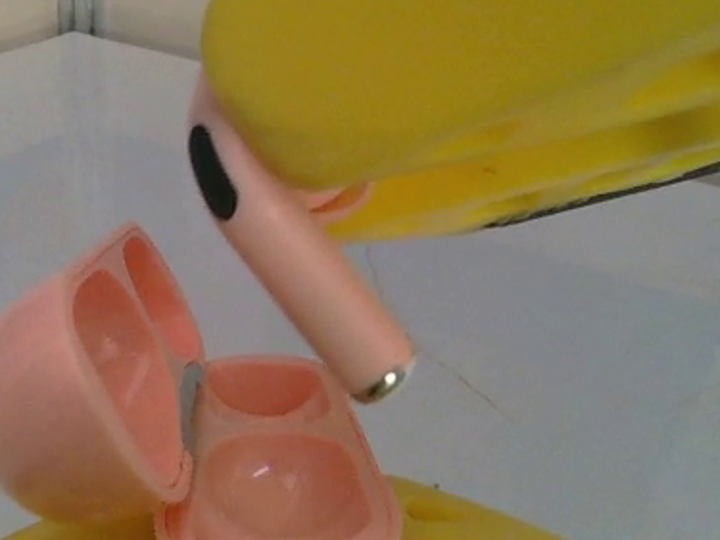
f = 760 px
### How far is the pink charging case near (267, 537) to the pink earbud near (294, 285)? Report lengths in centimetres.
2.2 cm.

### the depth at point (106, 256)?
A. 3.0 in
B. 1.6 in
A

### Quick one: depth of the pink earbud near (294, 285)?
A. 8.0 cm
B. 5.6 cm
B

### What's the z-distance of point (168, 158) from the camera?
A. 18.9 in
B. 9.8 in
A

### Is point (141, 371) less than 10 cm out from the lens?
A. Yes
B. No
A

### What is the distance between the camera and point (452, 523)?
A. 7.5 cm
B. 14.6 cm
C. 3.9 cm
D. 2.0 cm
A

